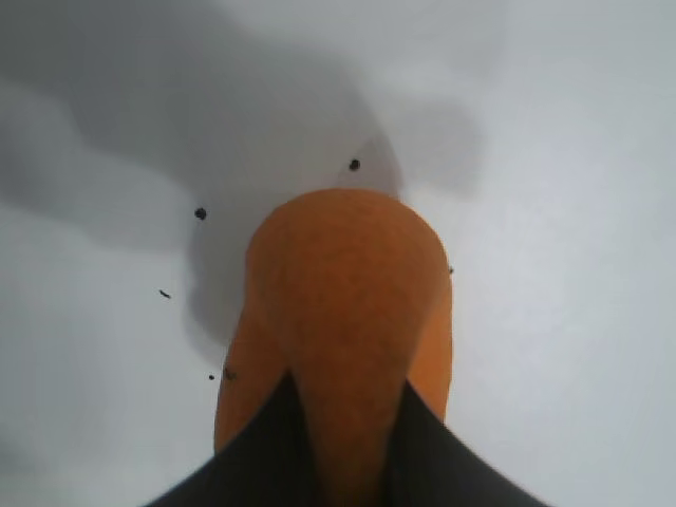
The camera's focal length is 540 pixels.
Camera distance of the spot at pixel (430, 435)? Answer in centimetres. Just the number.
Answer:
8.2
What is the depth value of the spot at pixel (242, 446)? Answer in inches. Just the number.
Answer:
3.1
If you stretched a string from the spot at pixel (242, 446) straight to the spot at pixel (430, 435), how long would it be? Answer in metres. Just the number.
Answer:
0.028
